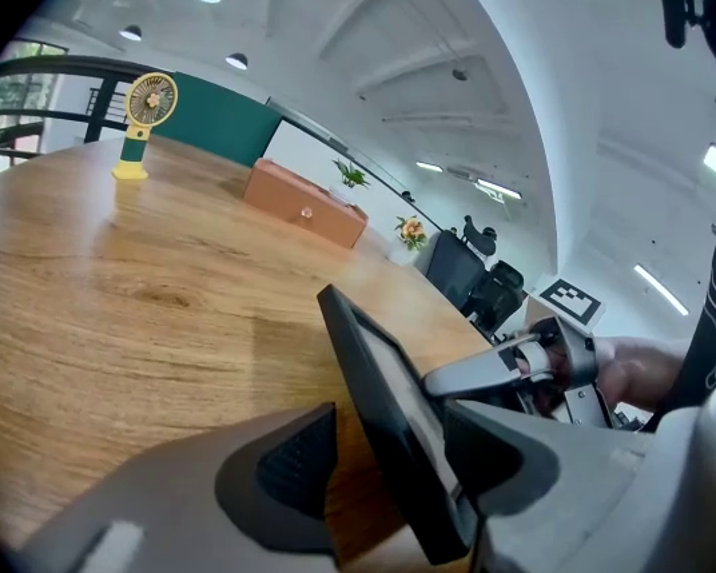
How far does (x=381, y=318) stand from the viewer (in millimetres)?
260

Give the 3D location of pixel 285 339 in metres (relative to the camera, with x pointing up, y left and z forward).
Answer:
(-0.040, 0.056, 0.150)

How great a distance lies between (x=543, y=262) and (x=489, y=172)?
2317mm

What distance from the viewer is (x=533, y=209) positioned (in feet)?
10.462

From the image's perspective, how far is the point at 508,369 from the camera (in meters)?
0.117

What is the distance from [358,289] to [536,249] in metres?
5.080

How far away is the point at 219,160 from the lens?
524mm

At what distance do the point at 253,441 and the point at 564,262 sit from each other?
16.235 feet

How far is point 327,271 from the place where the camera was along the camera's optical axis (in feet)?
0.960

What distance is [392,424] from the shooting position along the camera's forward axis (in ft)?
0.291

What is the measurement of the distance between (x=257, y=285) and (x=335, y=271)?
0.452 feet

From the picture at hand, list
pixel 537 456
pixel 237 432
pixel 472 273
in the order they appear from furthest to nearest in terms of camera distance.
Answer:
pixel 472 273, pixel 237 432, pixel 537 456

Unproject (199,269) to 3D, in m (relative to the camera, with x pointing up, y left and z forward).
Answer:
(0.017, 0.139, 0.158)

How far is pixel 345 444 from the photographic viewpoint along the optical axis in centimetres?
10.1

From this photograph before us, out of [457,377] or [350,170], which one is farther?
[350,170]

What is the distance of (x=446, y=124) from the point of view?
3276mm

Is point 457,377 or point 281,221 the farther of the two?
point 281,221

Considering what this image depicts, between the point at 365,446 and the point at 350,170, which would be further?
the point at 350,170

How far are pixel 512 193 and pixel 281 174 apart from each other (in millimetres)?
4718

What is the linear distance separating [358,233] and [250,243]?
0.781 ft

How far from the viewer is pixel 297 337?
0.521ft

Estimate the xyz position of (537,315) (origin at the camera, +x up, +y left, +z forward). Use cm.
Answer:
(-2.5, -16.5, 14.2)

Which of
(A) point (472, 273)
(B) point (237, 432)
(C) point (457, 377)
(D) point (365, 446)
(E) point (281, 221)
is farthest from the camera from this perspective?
(A) point (472, 273)
